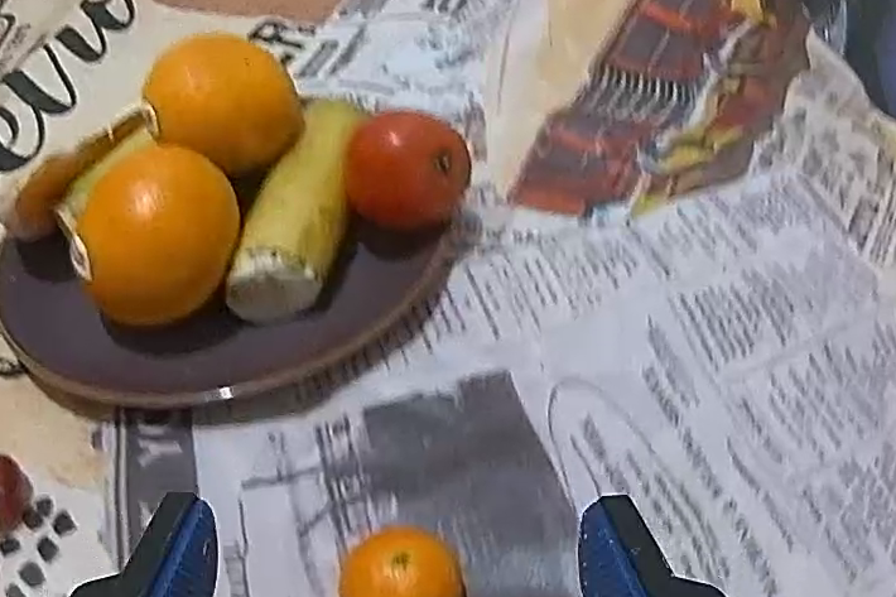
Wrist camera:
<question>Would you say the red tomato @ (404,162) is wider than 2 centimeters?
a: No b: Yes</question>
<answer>b: Yes</answer>
